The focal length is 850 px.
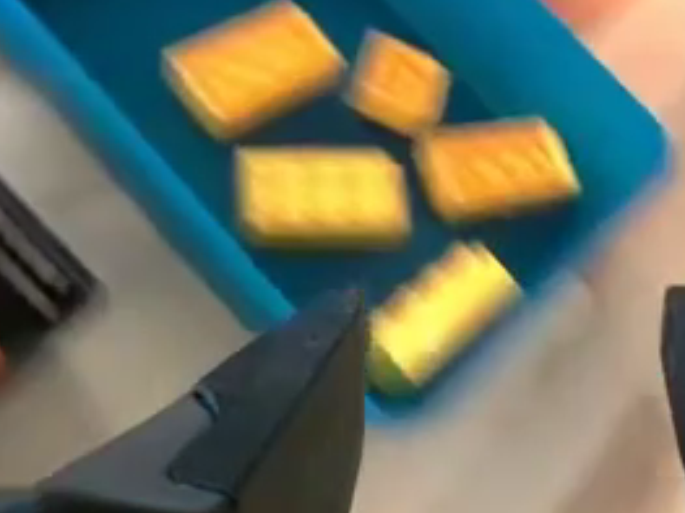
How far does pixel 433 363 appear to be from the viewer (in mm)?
330

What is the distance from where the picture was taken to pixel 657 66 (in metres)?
0.460

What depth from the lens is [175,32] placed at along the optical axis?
0.385 m

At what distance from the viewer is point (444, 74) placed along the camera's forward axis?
1.263ft

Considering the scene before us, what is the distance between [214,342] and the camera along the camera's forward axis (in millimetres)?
341

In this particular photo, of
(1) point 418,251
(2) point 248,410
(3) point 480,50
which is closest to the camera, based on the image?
(2) point 248,410

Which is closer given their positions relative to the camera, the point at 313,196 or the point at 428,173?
the point at 313,196

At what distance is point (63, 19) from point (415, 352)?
20.8 centimetres

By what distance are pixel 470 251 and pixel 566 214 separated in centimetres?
7.7

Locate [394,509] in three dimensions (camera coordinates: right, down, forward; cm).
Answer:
(2.1, 9.7, 33.4)

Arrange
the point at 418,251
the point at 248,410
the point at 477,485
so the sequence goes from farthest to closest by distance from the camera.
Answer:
the point at 418,251
the point at 477,485
the point at 248,410

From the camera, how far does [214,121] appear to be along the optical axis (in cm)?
35.6

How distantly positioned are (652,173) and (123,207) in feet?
0.730

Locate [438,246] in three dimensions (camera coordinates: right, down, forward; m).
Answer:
(0.044, -0.005, 0.378)

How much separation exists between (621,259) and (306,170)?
164 millimetres

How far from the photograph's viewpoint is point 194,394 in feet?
0.257

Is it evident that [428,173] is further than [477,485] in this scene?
Yes

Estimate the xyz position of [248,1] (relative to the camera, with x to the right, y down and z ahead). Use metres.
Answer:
(-0.044, -0.122, 0.402)

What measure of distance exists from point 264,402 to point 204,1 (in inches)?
13.78

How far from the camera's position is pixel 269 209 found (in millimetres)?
342

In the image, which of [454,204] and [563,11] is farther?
[563,11]

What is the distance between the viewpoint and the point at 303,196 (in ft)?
1.139

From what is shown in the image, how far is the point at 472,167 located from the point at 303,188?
78 millimetres
